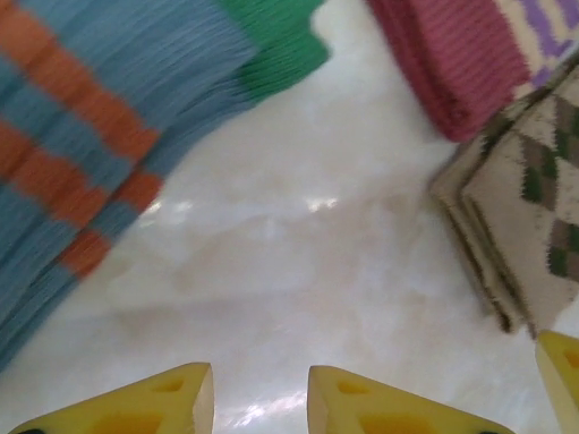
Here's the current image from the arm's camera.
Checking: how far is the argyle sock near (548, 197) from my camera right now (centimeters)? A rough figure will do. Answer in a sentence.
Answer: From where the picture was taken, the argyle sock near (548, 197) is about 18 cm away.
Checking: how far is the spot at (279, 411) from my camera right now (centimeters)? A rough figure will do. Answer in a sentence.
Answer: From where the picture was taken, the spot at (279, 411) is about 14 cm away.
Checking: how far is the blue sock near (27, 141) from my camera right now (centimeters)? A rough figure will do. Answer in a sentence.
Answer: From where the picture was taken, the blue sock near (27, 141) is about 9 cm away.
